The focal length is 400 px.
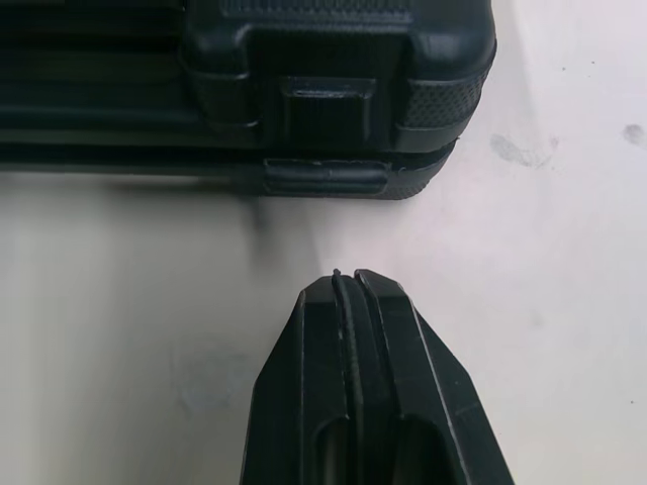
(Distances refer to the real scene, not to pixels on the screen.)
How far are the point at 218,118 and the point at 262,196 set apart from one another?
0.144ft

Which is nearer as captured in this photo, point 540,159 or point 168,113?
point 168,113

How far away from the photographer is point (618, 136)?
137 mm

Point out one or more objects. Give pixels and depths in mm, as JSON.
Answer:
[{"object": "latch", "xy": [326, 175], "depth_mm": 101}]

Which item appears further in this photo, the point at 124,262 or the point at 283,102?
the point at 124,262

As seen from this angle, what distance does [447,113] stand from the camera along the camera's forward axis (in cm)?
8.2

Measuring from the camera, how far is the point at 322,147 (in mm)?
90

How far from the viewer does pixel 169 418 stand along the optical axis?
4.44 inches

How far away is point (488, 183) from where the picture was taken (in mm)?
131

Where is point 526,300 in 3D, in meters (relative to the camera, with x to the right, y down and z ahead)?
(0.062, 0.018, 0.120)

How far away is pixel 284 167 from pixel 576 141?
0.346 feet

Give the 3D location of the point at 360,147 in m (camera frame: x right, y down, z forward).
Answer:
(0.008, -0.021, 0.089)

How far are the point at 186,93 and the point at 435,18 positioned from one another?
0.052 m

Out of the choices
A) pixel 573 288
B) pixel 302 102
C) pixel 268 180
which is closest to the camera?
pixel 302 102

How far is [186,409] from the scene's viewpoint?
0.113 m

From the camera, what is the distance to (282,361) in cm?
6.5

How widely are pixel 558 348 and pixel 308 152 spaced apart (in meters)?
0.093

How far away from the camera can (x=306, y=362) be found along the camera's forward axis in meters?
0.062
